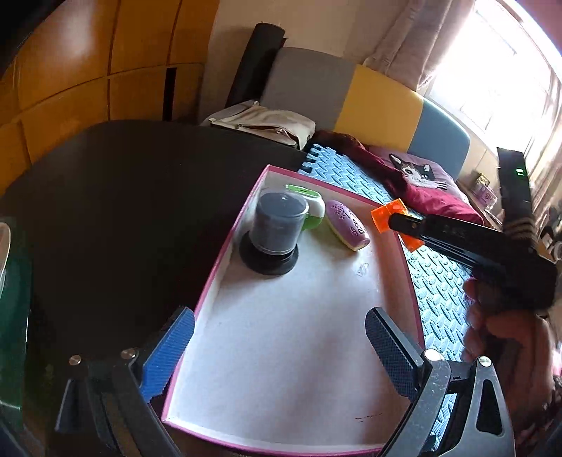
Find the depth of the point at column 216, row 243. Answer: Roughly 23.6 centimeters
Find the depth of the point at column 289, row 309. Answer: Roughly 17.7 centimeters
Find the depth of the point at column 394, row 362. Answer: Roughly 7.3 centimeters
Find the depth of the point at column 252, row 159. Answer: Roughly 38.3 centimeters
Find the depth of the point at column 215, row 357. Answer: Roughly 13.6 centimeters
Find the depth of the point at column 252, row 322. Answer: Roughly 16.2 centimeters
